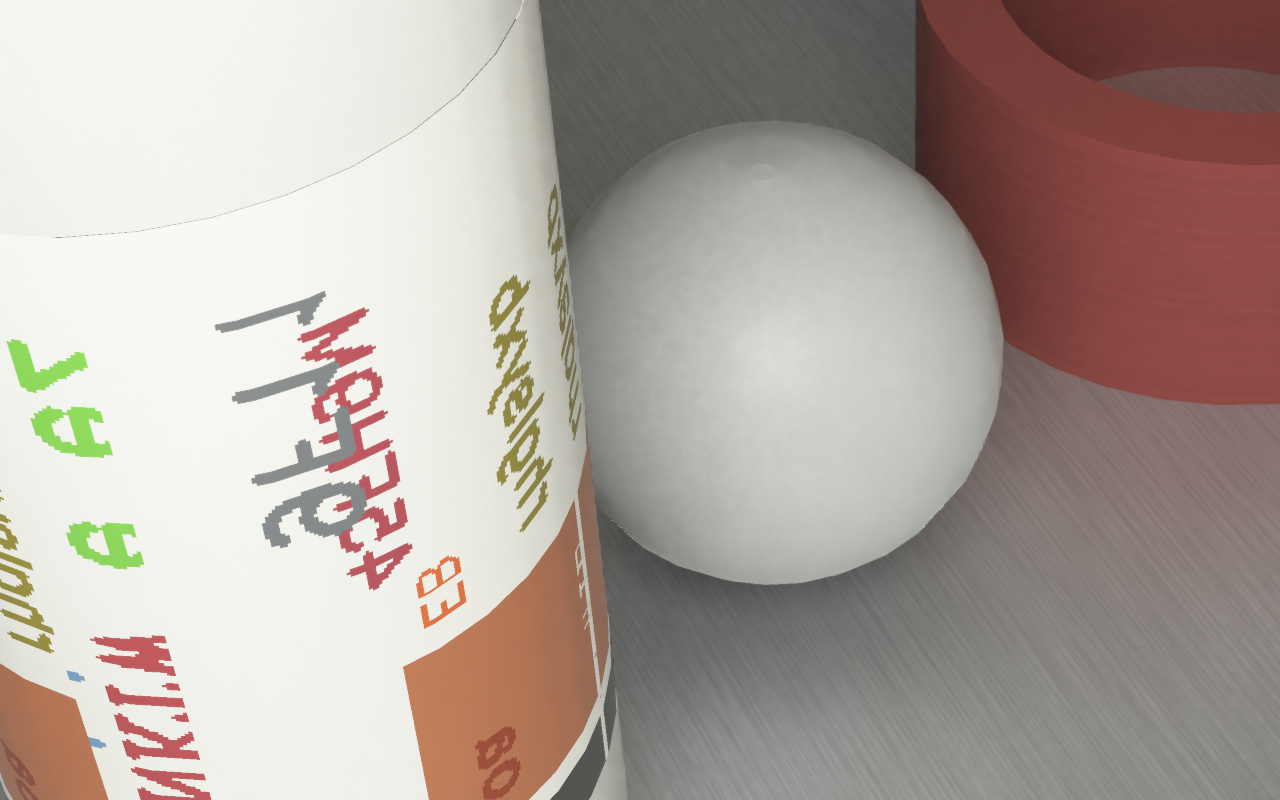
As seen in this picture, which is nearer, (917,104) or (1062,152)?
(1062,152)

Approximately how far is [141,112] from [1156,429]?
0.758ft

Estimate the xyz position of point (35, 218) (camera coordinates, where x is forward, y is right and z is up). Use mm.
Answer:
(231, -52, 16)

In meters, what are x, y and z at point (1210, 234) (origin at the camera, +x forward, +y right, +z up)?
(0.398, 0.085, 0.025)

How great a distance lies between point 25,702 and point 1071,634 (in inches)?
6.47

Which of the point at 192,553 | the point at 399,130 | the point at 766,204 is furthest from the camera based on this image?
the point at 766,204

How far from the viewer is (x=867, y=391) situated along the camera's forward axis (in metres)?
0.357

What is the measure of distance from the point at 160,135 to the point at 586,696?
11.0cm

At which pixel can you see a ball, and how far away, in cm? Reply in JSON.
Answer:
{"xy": [780, 351], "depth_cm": 35.4}

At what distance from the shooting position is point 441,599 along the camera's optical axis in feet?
0.908

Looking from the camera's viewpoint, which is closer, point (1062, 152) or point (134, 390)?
point (134, 390)

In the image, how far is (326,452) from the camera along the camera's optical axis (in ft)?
0.838

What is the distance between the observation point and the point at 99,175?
0.747ft

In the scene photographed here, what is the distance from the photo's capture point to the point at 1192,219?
39.7 centimetres

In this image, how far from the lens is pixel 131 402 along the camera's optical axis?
24.6 cm

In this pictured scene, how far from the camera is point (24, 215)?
0.231m

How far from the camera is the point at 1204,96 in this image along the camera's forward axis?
18.80 inches
